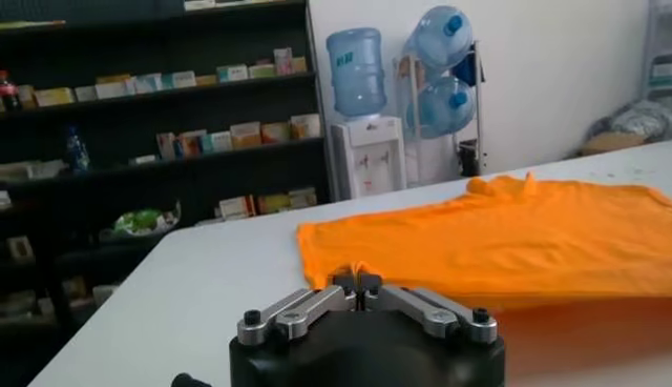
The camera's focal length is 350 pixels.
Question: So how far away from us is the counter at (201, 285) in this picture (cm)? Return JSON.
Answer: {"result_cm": 46.1}

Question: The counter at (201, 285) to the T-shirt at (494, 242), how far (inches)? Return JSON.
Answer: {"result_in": 15.5}

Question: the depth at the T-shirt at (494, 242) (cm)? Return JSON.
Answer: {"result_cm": 45.2}

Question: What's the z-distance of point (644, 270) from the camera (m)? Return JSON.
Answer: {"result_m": 0.339}

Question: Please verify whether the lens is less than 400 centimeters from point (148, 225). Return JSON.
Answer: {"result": true}

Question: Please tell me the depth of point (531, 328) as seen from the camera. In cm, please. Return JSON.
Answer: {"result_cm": 29.6}

